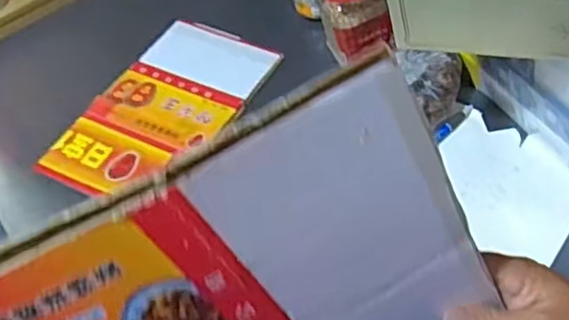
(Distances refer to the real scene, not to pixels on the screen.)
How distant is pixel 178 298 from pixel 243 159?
0.07m

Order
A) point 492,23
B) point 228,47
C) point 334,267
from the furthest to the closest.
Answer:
point 228,47 → point 492,23 → point 334,267

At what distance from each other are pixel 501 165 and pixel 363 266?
1.680ft

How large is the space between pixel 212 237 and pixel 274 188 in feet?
0.11

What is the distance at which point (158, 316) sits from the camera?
0.29m

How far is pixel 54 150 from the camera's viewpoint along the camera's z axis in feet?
3.08

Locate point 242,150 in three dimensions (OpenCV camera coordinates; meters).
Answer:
(-0.015, -0.004, 0.258)

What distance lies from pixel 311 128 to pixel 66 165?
0.73 m

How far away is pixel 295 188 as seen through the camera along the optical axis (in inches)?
10.62

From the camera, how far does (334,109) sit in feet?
0.85

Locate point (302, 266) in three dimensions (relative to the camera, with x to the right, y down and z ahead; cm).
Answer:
(1.1, 5.0, 30.1)

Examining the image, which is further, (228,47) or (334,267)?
(228,47)

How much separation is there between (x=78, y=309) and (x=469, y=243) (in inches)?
7.23

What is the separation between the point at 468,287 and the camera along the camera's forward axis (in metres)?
0.34

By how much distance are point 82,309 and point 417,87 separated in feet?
2.00

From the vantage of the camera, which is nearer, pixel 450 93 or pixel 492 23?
pixel 492 23

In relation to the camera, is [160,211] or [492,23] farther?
[492,23]

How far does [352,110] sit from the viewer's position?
261 millimetres

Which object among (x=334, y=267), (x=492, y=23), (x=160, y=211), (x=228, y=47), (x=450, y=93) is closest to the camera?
(x=160, y=211)

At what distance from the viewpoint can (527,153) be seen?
770 millimetres

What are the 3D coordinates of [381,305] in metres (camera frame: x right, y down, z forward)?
(0.053, 0.077, 0.334)

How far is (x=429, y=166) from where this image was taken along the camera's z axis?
0.950ft

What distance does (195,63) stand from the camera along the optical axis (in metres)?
1.01
